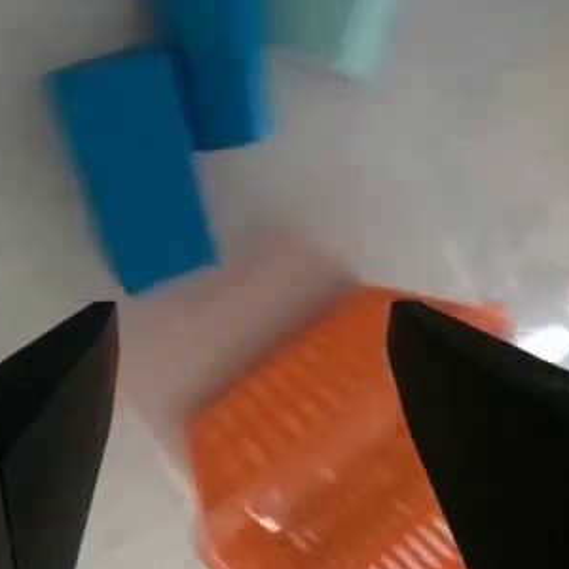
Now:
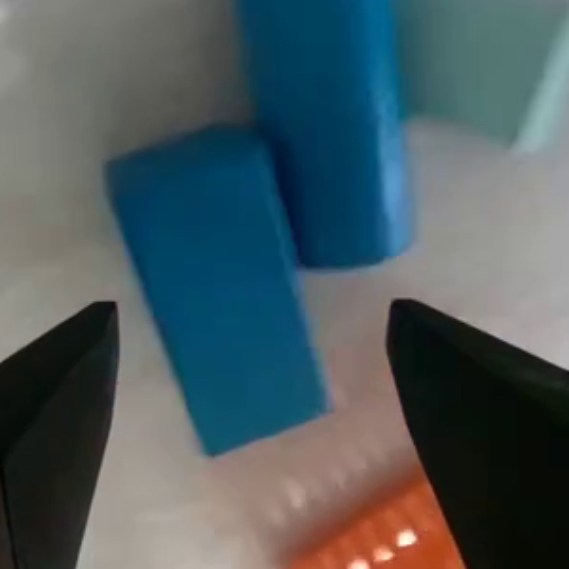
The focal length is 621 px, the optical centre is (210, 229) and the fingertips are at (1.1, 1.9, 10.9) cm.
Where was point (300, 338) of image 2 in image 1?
[197, 205]
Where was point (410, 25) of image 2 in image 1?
out of view
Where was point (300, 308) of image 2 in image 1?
[196, 182]
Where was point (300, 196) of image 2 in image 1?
[196, 95]
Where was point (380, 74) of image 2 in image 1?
[246, 5]
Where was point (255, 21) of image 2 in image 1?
out of view
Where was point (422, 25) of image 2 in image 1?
out of view
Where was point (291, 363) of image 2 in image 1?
[196, 220]
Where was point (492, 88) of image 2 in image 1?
[325, 20]
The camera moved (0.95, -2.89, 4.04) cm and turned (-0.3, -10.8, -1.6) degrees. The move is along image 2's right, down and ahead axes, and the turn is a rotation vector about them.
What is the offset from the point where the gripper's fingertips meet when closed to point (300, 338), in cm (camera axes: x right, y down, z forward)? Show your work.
Match in image 1: (197, 205)
Lens distortion: small
Corrected for the turn = (197, 205) rotated by (0.3, 10.8, 1.6) degrees = (316, 203)
Shift in y = 203 - 338 = -135 px
Pixels from centre = 203 - 229 = -26 px
Depth = (focal length * move down - pixels from centre * move ahead) / shift = (621 * (-2.89) - (-26) * 4.04) / (-135) = (-1794.69 - (-105.04)) / (-135) = -1689.65 / (-135) = 12.5 cm
Right of the camera = (x - centre x) * depth / focal length = (300 - 210) * 12.5 / 621 = 1.8 cm
Down from the camera = (y - centre y) * depth / focal length = (338 - 229) * 12.5 / 621 = 2.2 cm
From the fingertips = (right, down, depth) - fingertips = (1.8, 2.2, 12.5) - (1.1, 1.9, 10.9) = (0.7, 0.3, 1.6) cm
Would closing now pinch that exact spot? maybe
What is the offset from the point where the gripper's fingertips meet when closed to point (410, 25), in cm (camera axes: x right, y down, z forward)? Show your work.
Match in image 1: out of view, so can't triangulate
Depth by eye: about 12.5 cm
Right of the camera = (x - centre x) * depth / focal length = (410 - 210) * 12.5 / 621 = 4.0 cm
Down from the camera = (y - centre y) * depth / focal length = (25 - 229) * 12.5 / 621 = -4.1 cm
From the fingertips = (right, down, depth) - fingertips = (4.0, -4.1, 12.5) - (1.1, 1.9, 10.9) = (2.9, -6.0, 1.6) cm
Would closing now pinch that exact spot? no
